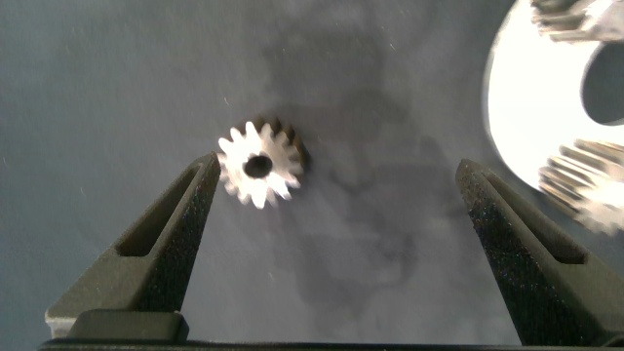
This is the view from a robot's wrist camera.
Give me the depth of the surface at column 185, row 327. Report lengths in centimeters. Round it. 6 centimeters or so.
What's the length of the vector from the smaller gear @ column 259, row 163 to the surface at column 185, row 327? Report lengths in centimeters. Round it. ~11 centimeters
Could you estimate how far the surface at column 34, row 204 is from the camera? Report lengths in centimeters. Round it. About 19 centimeters from the camera.
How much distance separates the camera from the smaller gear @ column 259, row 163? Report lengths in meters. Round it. Close to 0.16 meters.
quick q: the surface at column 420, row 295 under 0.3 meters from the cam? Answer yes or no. yes
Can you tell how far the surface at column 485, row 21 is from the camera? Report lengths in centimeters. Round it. Depth: 16 centimeters.
